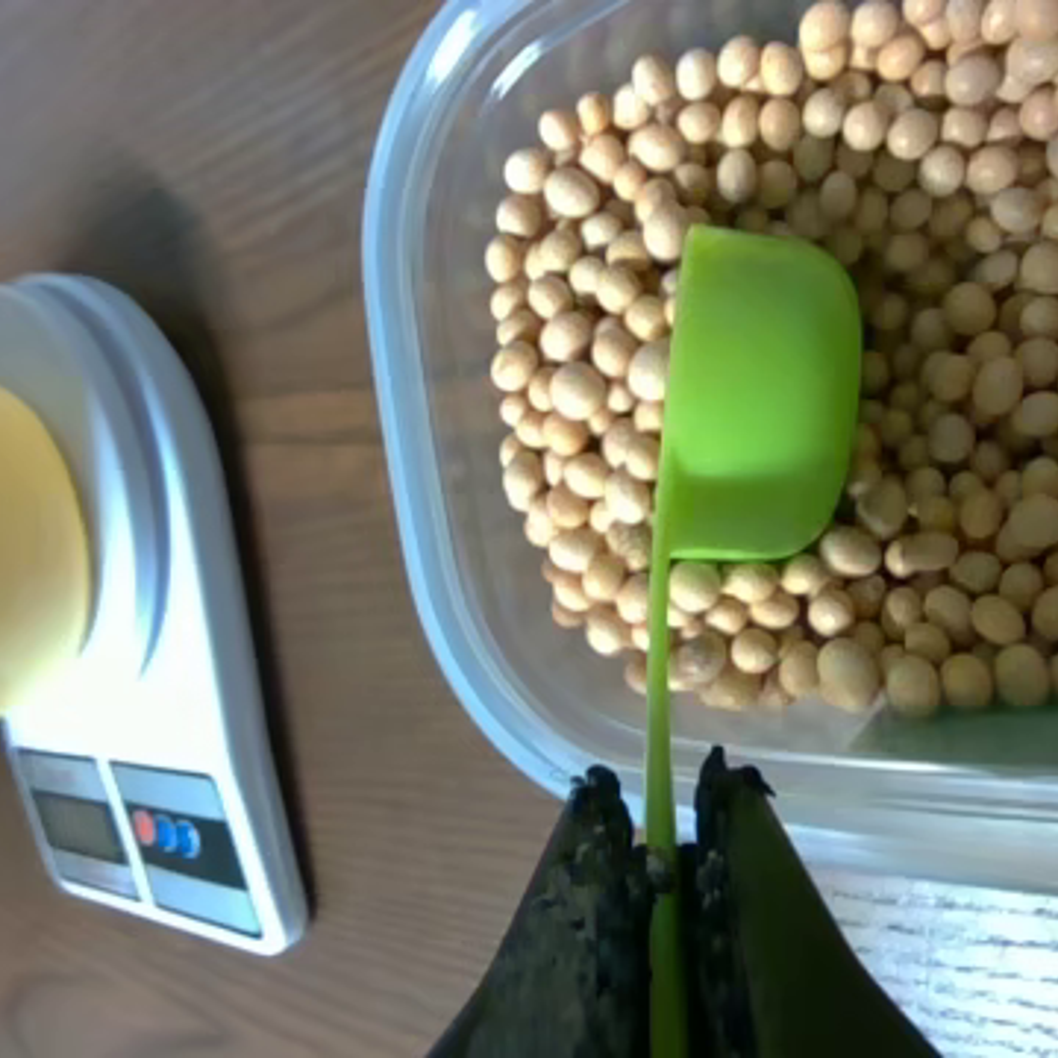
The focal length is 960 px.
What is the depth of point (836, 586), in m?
0.130
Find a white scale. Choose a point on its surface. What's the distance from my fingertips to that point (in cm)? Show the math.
Where the fingertips would meet: at (635, 873), depth ≈ 9.5 cm
White scale: at (139, 759), depth ≈ 30.7 cm
Ahead = object depth - fingertip depth = 30.7 - 9.5 = 21.2 cm
Right of the fingertips ≈ -16.1 cm
Down from the fingertips ≈ 4.2 cm
Distance = √(ahead² + right² + down²) = √(21.2² + (-16.1)² + 4.2²) = 26.9 cm
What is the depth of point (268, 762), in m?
0.289
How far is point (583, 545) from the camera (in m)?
0.148
